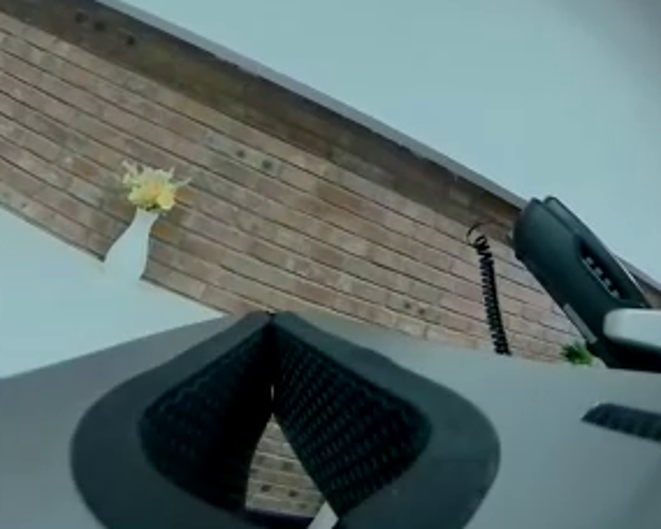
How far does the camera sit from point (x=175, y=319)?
81.3cm
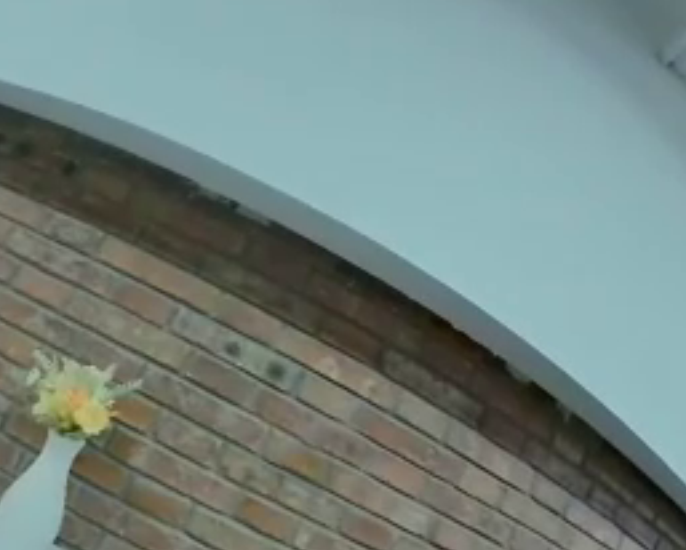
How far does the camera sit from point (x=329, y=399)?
67.3cm
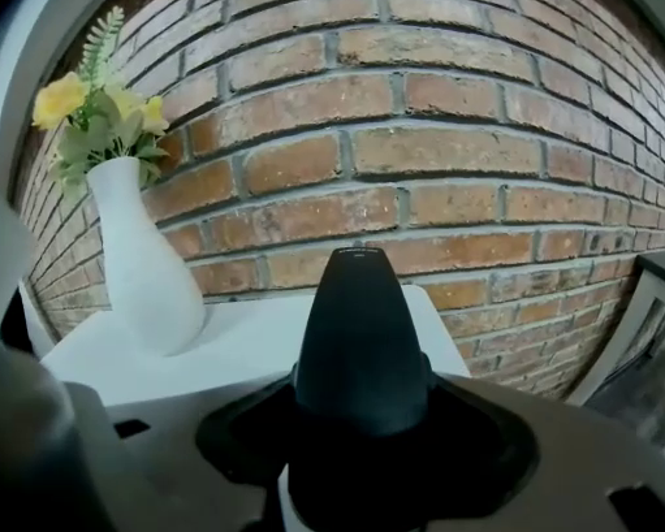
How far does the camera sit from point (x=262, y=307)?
23.8cm
